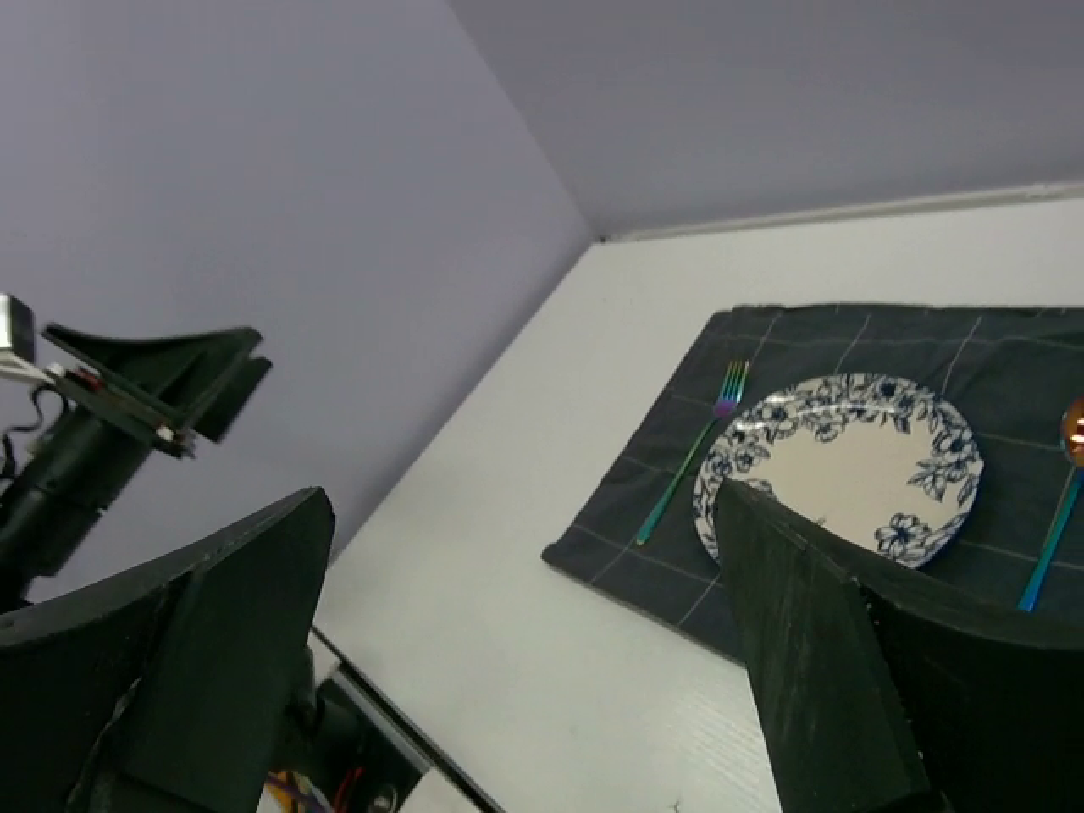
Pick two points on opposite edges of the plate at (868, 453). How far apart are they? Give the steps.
Real size ≈ 21.3 cm
Edges: (703, 461), (979, 473)
Size in pixels = √((979 − 703)² + (473 − 461)²) = 276 px
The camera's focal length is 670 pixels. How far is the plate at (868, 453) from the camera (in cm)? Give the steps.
Distance = focal length × real size ÷ size in pixels = 670 × 21.3 ÷ 276 = 51.7 cm
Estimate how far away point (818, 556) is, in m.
0.098
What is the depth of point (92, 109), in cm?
67.8
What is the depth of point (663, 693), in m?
0.492
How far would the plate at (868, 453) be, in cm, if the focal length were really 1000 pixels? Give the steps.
Distance = focal length × real size ÷ size in pixels = 1000 × 21.3 ÷ 276 = 77.2 cm
